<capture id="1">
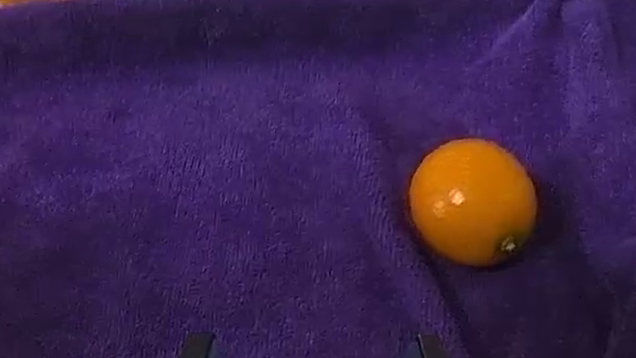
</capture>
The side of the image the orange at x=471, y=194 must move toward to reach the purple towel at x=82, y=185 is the left.
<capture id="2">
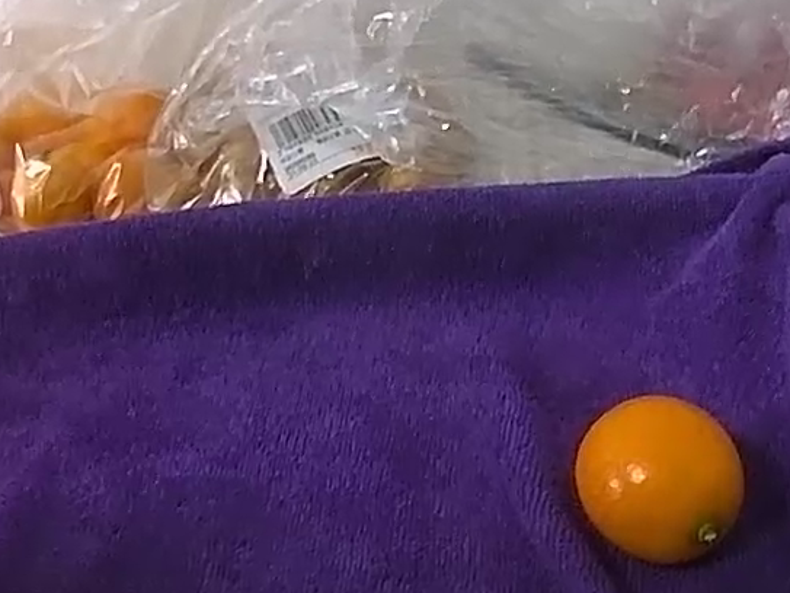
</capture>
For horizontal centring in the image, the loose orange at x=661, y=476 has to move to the left.
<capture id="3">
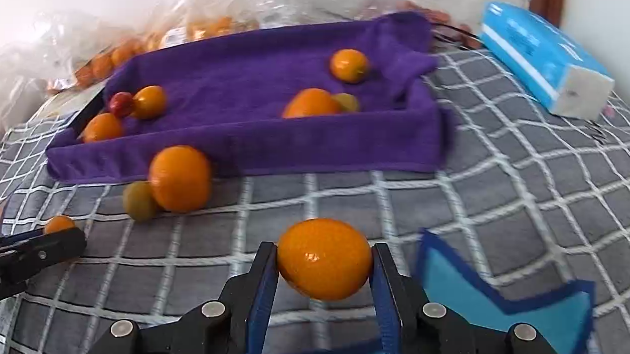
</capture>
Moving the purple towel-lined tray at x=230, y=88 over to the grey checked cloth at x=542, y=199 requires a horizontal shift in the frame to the right.
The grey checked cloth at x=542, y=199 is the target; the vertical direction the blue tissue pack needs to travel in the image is down.
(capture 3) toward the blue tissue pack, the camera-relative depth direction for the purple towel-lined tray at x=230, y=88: closer
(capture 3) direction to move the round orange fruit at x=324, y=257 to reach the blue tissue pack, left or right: right
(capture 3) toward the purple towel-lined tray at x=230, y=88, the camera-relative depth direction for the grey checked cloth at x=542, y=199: farther
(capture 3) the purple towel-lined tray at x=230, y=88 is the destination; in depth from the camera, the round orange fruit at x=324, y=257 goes farther
